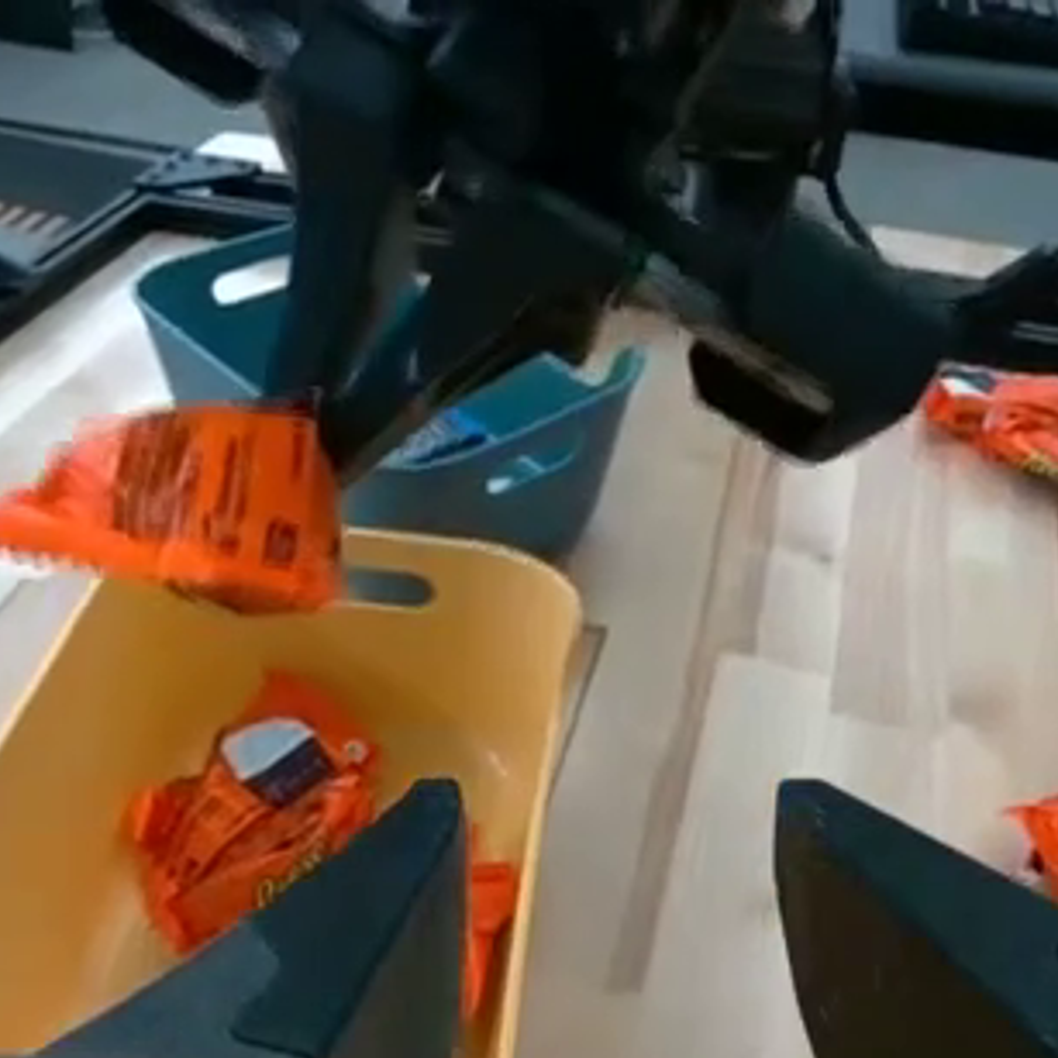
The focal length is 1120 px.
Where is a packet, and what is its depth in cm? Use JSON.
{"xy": [180, 501], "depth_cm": 17.3}
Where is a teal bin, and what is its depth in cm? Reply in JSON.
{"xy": [494, 477], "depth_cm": 40.4}
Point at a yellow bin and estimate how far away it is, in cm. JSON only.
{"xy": [12, 945], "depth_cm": 28.5}
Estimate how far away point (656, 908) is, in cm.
34.6
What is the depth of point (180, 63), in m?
0.247
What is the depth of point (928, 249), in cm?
70.1
